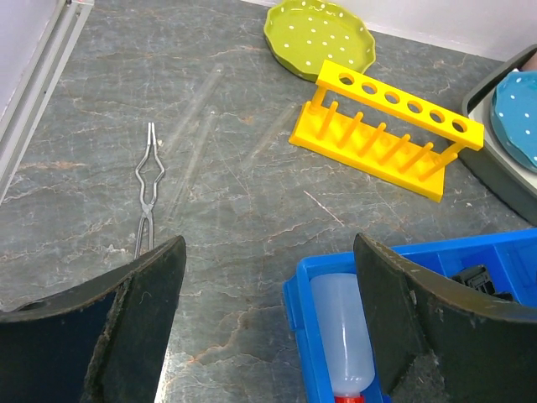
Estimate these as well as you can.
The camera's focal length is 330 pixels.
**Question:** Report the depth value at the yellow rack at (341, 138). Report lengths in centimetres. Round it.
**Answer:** 45 centimetres

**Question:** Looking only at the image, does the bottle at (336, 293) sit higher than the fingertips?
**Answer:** no

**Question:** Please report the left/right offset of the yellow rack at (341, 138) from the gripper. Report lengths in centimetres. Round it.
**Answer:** right: 10 centimetres

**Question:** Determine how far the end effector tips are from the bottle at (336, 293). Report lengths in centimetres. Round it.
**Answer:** 20 centimetres

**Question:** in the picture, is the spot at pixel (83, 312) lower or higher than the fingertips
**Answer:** lower

